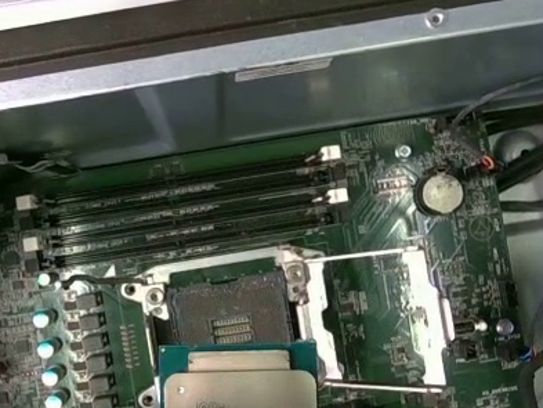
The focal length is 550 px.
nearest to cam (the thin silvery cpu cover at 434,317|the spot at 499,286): the thin silvery cpu cover at 434,317
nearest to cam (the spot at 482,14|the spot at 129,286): the spot at 482,14
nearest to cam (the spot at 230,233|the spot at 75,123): the spot at 75,123
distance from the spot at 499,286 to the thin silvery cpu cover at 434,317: 7.3 cm
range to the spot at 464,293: 28.4 cm
